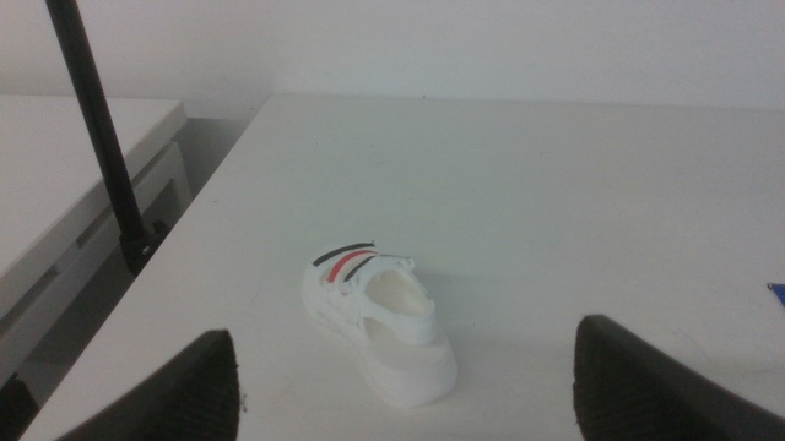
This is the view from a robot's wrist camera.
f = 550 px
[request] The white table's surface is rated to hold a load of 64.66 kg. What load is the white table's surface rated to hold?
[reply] It is rated to hold 64.66 kg.
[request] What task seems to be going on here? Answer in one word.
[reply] Grasping
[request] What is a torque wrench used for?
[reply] A torque wrench is used to tighten a nut or bolt to a set amount of torque.
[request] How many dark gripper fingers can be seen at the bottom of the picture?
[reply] Two dark gripper fingers can be seen.
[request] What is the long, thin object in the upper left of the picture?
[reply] It is a black pole.
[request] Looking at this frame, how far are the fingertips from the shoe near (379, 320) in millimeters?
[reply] The Euclidean distance from the gripper fingertips to the shoe near (379, 320) is 165 mm.
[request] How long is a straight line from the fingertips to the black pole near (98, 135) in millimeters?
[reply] The separation between the fingertips and the black pole near (98, 135) measures 418 mm.
